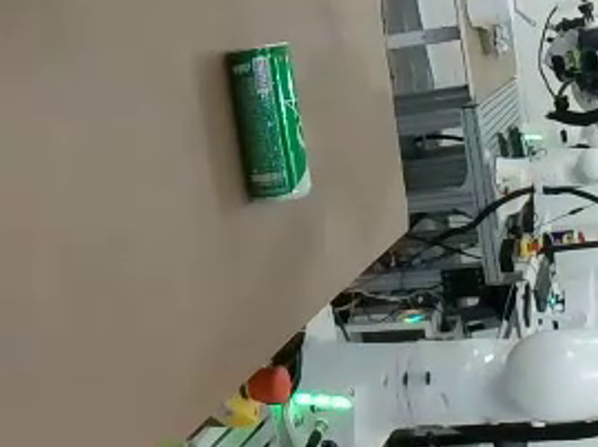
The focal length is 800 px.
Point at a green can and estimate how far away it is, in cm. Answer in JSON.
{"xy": [264, 76], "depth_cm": 66.0}
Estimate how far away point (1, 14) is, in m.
0.40
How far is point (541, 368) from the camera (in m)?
0.91
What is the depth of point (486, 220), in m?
2.85
